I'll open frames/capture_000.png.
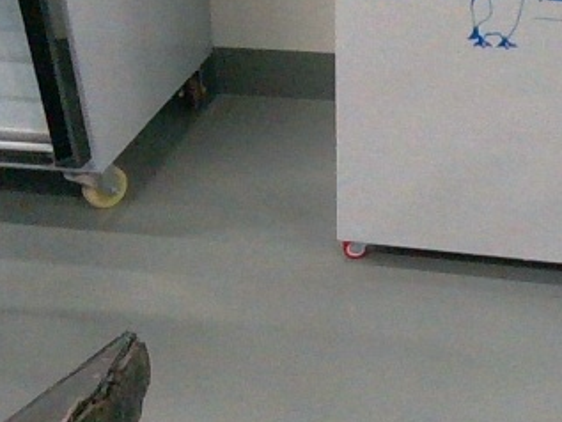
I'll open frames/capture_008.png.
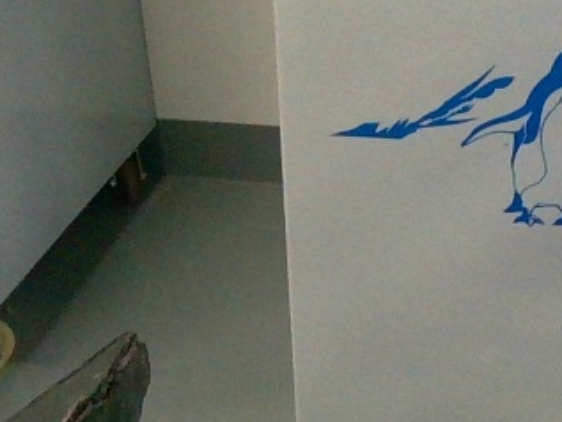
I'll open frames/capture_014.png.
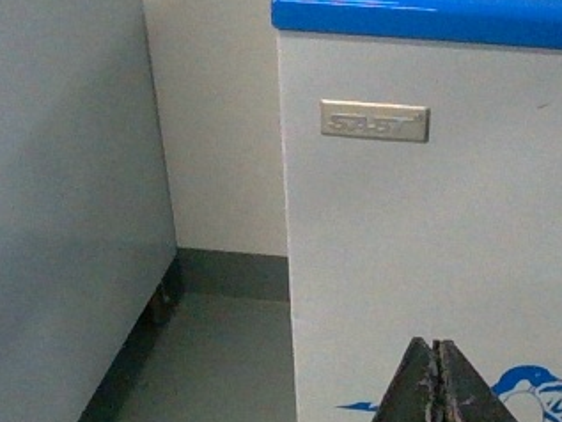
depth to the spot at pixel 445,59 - 41.4 cm
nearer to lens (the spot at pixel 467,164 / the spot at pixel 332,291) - the spot at pixel 467,164
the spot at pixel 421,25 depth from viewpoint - 40.7 cm
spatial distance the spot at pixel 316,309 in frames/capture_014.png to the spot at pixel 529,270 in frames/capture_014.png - 16.1 cm
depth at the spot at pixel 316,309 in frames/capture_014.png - 53.7 cm
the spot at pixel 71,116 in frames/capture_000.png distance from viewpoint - 97.7 cm
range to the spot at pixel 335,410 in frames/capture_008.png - 59.3 cm
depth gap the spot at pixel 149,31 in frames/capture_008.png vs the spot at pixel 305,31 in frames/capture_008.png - 67.0 cm
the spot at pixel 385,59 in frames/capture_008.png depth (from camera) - 41.6 cm
